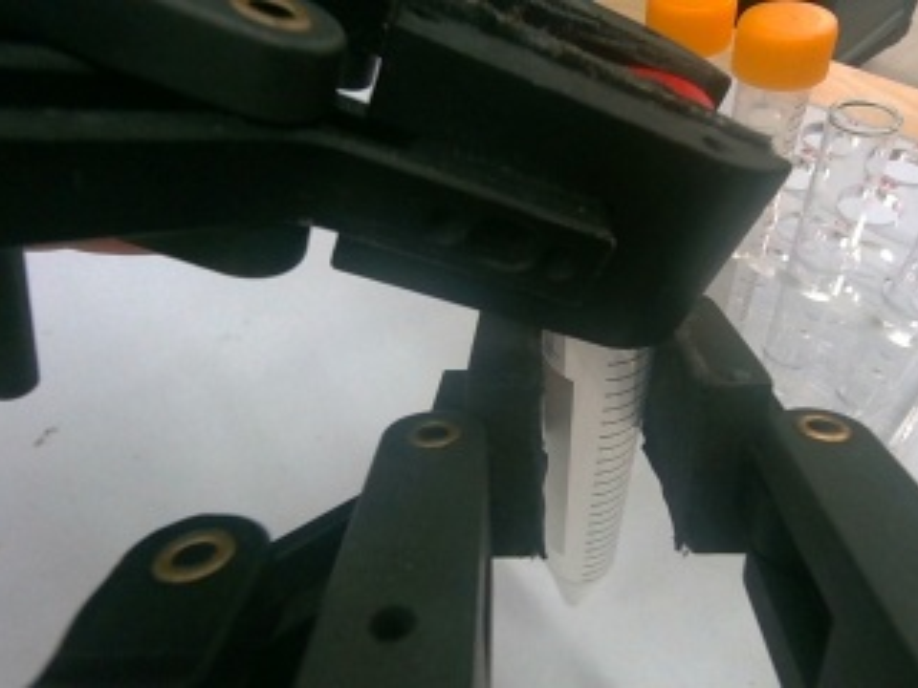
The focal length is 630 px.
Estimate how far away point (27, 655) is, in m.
0.171
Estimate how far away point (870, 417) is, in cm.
16.7
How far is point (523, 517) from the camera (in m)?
0.092
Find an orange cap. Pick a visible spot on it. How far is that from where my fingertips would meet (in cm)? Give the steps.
Where the fingertips would meet: at (596, 380), depth ~ 11.2 cm
Orange cap: at (787, 35), depth ~ 12.8 cm
Ahead = object depth - fingertip depth = 12.8 - 11.2 = 1.6 cm
Right of the fingertips ~ 4.1 cm
Down from the fingertips ~ -7.0 cm
Total distance = sqrt(ahead**2 + right**2 + down**2) = sqrt(1.6**2 + 4.1**2 + (-7.0)**2) = 8.3 cm
